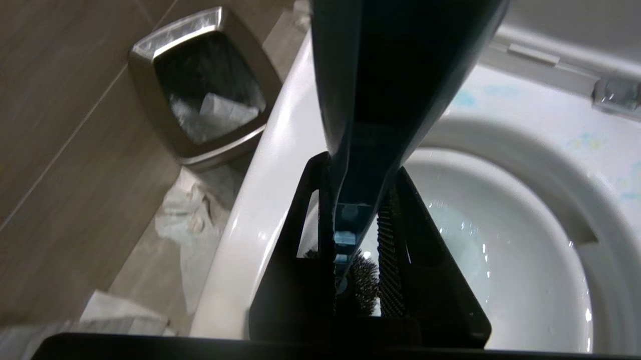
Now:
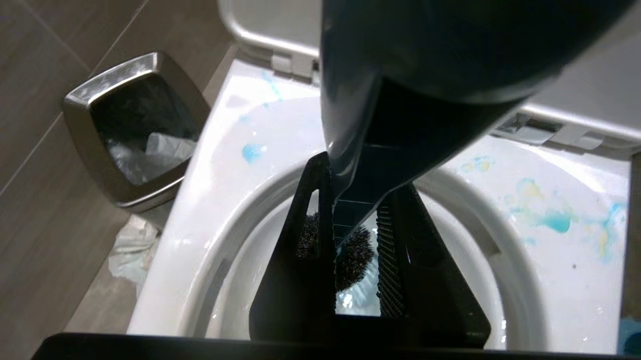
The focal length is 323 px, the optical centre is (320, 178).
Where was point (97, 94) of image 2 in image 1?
[162, 48]
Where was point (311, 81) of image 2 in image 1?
hidden
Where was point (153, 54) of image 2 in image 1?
[218, 9]
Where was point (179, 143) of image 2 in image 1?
[232, 107]
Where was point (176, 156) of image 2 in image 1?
[231, 119]
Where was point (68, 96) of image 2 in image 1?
[134, 47]
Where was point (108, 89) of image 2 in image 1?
[173, 44]
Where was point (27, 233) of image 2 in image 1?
[87, 184]
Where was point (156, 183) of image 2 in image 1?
[215, 144]
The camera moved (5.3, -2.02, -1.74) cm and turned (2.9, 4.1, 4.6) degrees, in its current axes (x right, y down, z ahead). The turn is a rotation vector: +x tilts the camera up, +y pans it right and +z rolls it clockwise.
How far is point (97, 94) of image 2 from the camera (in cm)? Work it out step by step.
Same point in image 1: (162, 48)
Lens distortion: small
With the camera's turn undone = (162, 48) rotated by (-2.9, -4.1, -4.6) degrees = (126, 76)
Disparity in x = 126 − 97 = 29 px
Pixels from centre = 126 − 320 = -194 px
Depth = (focal length × move right − pixels from centre × move ahead) ÷ disparity = (323 × 5.3 − (-194) × (-1.74)) ÷ 29 = (1711.9 − 337.56) ÷ 29 = 1374.34 ÷ 29 = 47.4 cm
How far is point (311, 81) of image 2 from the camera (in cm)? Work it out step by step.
Same point in image 1: hidden, so can't triangulate
Depth ≈ 32.4 cm
